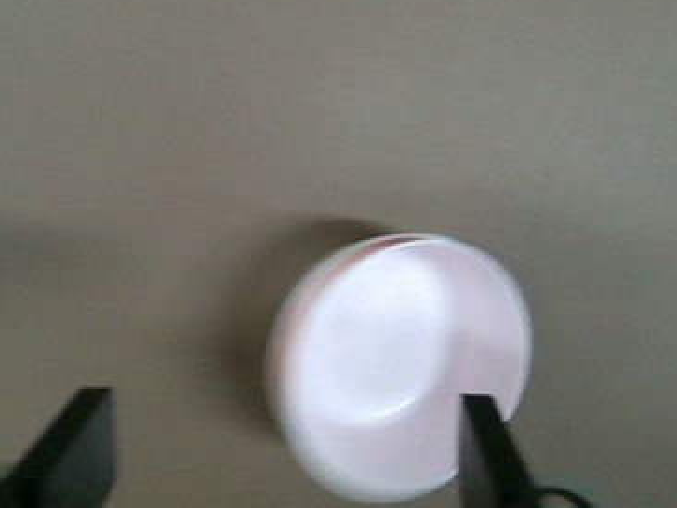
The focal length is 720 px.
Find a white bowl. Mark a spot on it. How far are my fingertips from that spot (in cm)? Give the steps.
Where the fingertips would meet: pixel (286, 446), depth ≈ 16.4 cm
White bowl: pixel (322, 460), depth ≈ 32.7 cm
Ahead = object depth − fingertip depth = 32.7 − 16.4 = 16.3 cm
Right of the fingertips ≈ 0.6 cm
Down from the fingertips ≈ 6.8 cm
Straight-line distance = √(ahead² + right² + down²) = √(16.3² + 0.6² + 6.8²) = 17.7 cm
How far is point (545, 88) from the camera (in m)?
0.377
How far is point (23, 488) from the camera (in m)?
0.118
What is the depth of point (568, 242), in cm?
38.8
